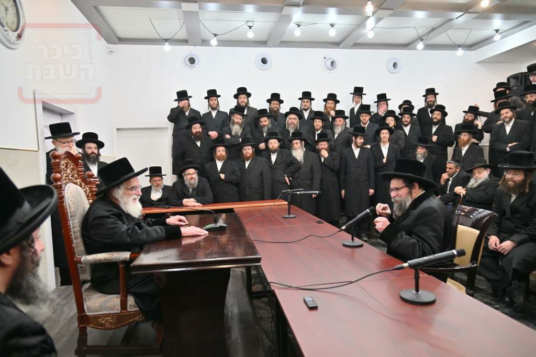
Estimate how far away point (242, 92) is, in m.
6.83
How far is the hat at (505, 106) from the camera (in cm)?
630.0
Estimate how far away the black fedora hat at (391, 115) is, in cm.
640.0
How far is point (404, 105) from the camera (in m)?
6.83
